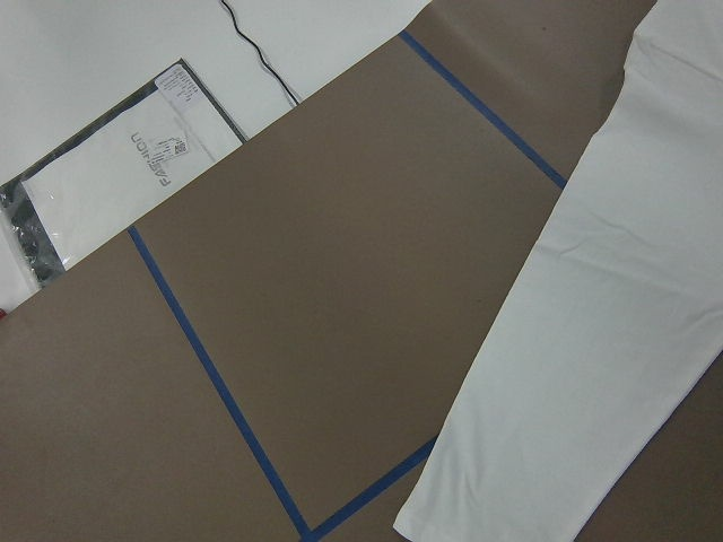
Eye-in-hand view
| the spot at pixel (69, 363) z distance from camera (centimetres) | 57.3 |
| the spot at pixel (610, 416) depth (centimetres) | 45.6 |
| the spot at pixel (534, 17) distance from viewpoint (centimetres) | 61.1 |
| viewer distance to the spot at pixel (319, 316) (centimetres) | 53.8 |
| Euclidean distance the spot at pixel (231, 422) to the spot at pixel (319, 316) (centimetres) | 13.5 |
| the spot at pixel (658, 238) camera range (centimetres) | 49.9 |
| the spot at pixel (231, 422) distance from lens (centimetres) | 51.8 |
